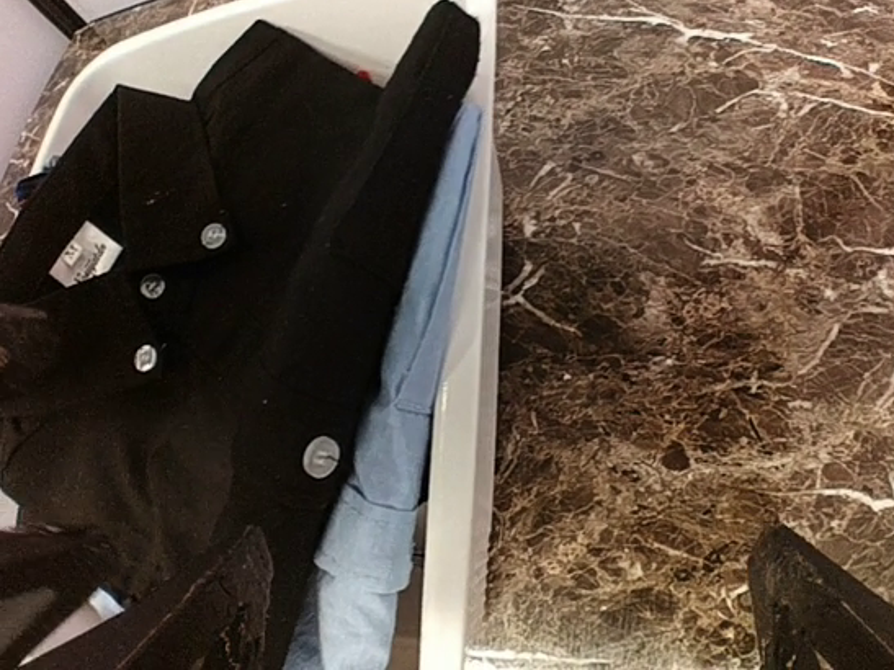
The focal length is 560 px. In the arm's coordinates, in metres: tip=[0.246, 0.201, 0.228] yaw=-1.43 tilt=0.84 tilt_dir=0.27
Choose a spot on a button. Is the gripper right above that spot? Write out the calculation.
Button: at (321, 453)
Spot straight below the gripper: (570, 515)
Offset right in the image ≈ -0.057 m
Offset up in the image ≈ 0.022 m
Image right, in the arm's axes = (cos(yaw), sin(yaw)) = (cos(-1.43), sin(-1.43)) = (0.140, -0.990)
Image up, in the arm's axes = (-sin(yaw), cos(yaw)) = (0.990, 0.140)
Move = offset right × image right + offset up × image up = -0.057 × (0.140, -0.990) + 0.022 × (0.990, 0.140) = (0.014, 0.060) m
Goal = tip + move = (0.246, 0.201) + (0.014, 0.060) = (0.260, 0.261) m
Length of the move = √(0.014² + 0.060²) = 0.062 m
Lined up (within 0.02 m)? 0.062 ≥ 0.02, so no
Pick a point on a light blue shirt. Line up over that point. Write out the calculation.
Light blue shirt: at (347, 625)
Spot straight below the gripper: (570, 515)
Offset right in the image ≈ -0.060 m
Offset up in the image ≈ -0.031 m
Image right, in the arm's axes = (cos(yaw), sin(yaw)) = (cos(-1.43), sin(-1.43)) = (0.140, -0.990)
Image up, in the arm's axes = (-sin(yaw), cos(yaw)) = (0.990, 0.140)
Move = offset right × image right + offset up × image up = -0.060 × (0.140, -0.990) + (-0.031) × (0.990, 0.140) = (-0.039, 0.055) m
Goal = tip + move = (0.246, 0.201) + (-0.039, 0.055) = (0.207, 0.256) m
Length of the move = √((-0.039)² + 0.055²) = 0.067 m
Lined up before the move (within 0.02 m)? 0.067 ≥ 0.02, so no
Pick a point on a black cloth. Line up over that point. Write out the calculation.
Black cloth: at (314, 164)
Spot straight below the gripper: (570, 515)
Offset right in the image ≈ -0.102 m
Offset up in the image ≈ 0.152 m
Image right, in the arm's axes = (cos(yaw), sin(yaw)) = (cos(-1.43), sin(-1.43)) = (0.140, -0.990)
Image up, in the arm's axes = (-sin(yaw), cos(yaw)) = (0.990, 0.140)
Move = offset right × image right + offset up × image up = -0.102 × (0.140, -0.990) + 0.152 × (0.990, 0.140) = (0.136, 0.122) m
Goal = tip + move = (0.246, 0.201) + (0.136, 0.122) = (0.382, 0.323) m
Length of the move = √(0.136² + 0.122²) = 0.183 m
Lined up before the move (within 0.02 m)? 0.183 ≥ 0.02, so no
